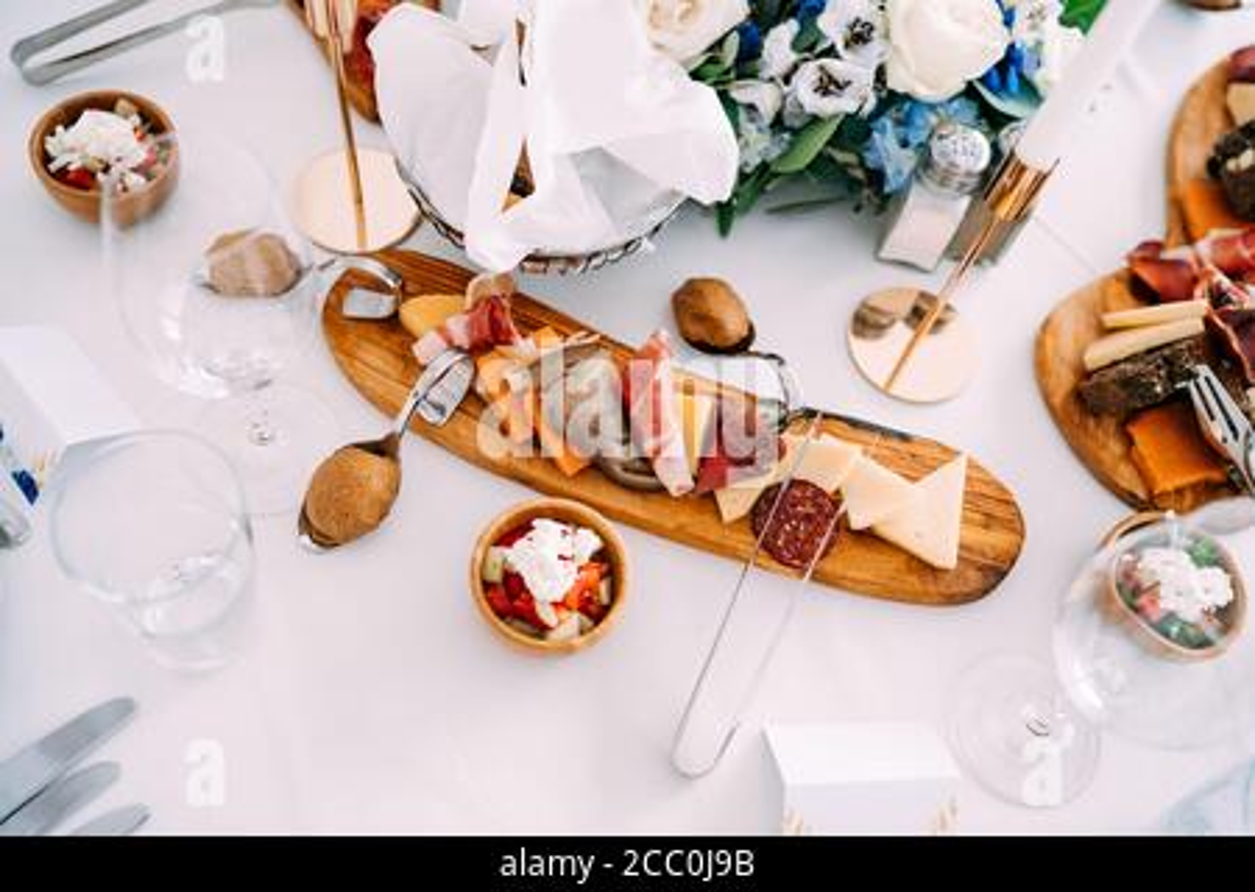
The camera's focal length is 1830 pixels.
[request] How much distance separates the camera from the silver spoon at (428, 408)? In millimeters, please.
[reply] about 1037 mm
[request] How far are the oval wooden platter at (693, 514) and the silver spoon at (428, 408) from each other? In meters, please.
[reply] about 0.162 m
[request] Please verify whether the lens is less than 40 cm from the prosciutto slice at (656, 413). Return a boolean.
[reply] false
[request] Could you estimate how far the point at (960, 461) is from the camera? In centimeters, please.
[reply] about 105.1 cm
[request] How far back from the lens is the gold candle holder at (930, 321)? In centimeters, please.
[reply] about 105.7 cm
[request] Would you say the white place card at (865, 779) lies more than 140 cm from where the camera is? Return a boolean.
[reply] false
